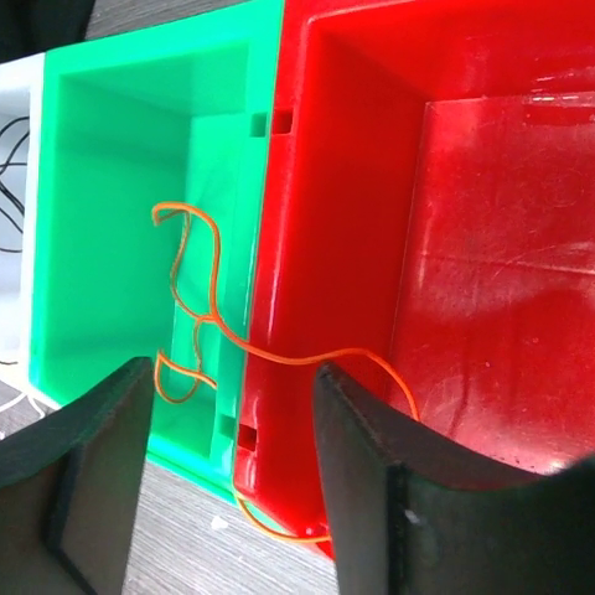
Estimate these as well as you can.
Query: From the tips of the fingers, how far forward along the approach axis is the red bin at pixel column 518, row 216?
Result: 2.1 inches
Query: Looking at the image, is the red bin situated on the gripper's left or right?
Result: right
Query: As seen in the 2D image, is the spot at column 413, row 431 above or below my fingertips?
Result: below
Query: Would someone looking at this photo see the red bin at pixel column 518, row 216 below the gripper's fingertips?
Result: no
